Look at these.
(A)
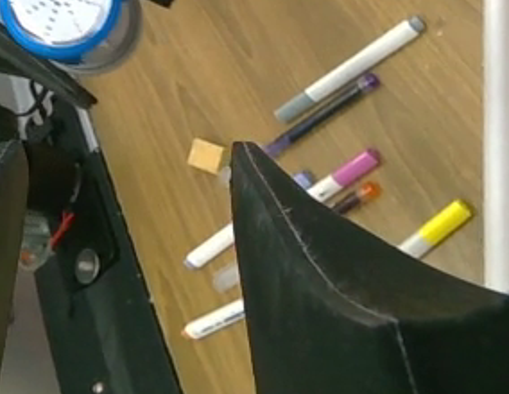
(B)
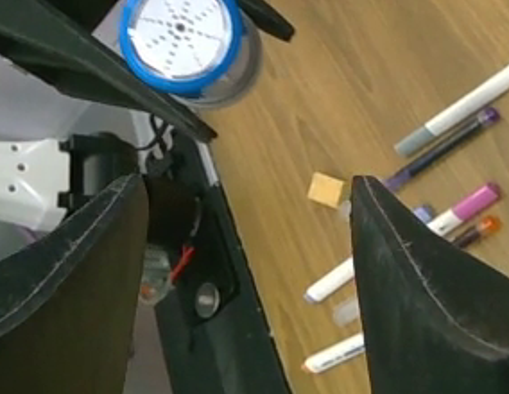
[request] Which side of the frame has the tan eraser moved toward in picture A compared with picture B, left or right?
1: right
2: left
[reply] 2: left
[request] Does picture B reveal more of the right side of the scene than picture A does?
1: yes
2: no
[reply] 2: no
